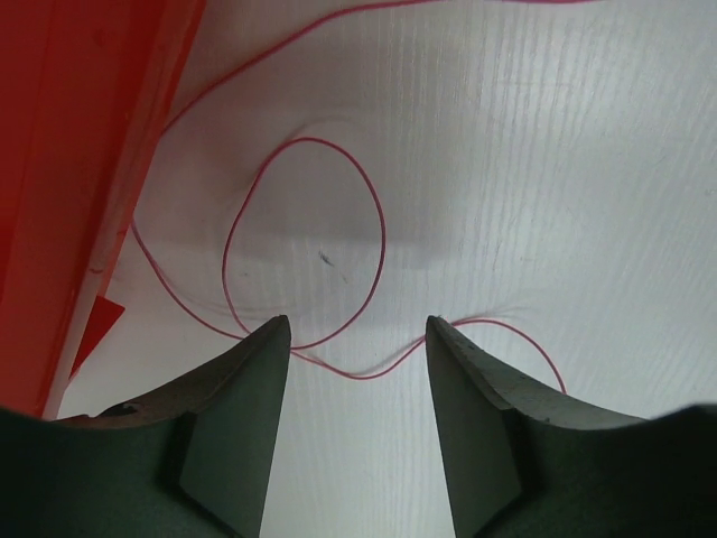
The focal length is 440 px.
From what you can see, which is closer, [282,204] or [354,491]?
[282,204]

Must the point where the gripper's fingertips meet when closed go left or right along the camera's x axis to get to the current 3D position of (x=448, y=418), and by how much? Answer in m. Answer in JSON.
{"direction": "right", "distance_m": 0.024}

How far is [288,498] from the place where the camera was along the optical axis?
0.839 ft

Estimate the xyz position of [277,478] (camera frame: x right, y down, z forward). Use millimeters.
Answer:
(-47, 113, 245)

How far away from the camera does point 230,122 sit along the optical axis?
14.3 centimetres

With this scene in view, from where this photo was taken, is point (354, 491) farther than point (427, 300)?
Yes

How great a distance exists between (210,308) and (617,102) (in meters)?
0.165

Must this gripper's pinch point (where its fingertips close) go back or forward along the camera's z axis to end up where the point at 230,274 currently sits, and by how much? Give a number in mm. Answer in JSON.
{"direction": "forward", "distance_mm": 25}

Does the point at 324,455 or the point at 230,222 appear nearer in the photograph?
the point at 230,222

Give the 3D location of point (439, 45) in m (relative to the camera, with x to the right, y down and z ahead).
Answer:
(0.023, -0.068, 0.128)

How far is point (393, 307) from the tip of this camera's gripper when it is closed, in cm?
3.3

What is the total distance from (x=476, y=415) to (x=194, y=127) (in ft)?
0.406

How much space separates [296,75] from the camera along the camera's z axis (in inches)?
5.29

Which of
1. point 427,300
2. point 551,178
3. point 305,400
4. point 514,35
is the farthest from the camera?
point 305,400

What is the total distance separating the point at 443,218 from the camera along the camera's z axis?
157mm

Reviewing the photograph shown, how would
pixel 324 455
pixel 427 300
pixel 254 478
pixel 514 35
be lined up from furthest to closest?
pixel 324 455, pixel 427 300, pixel 514 35, pixel 254 478

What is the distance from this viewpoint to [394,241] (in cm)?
16.3

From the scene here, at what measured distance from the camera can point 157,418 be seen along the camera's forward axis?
66 mm

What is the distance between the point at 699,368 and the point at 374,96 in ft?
0.581

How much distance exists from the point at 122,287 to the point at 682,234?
216 millimetres

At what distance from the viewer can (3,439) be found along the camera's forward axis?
0.119ft

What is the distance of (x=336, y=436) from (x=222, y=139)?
0.153 meters

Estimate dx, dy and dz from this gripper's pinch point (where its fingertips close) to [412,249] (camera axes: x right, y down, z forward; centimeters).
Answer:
(2.1, -2.7, 1.4)

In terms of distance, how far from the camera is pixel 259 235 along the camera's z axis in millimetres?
165

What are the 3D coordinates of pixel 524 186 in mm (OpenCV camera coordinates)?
(56, -30, 149)

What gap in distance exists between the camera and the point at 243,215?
16.1 cm

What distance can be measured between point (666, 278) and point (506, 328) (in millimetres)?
61
